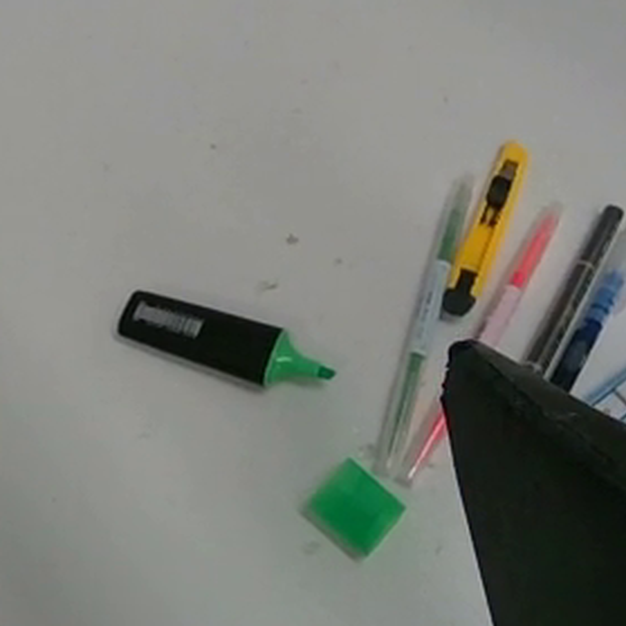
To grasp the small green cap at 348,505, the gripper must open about three centimetres.
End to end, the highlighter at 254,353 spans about ten centimetres.
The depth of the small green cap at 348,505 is thirty-five centimetres.
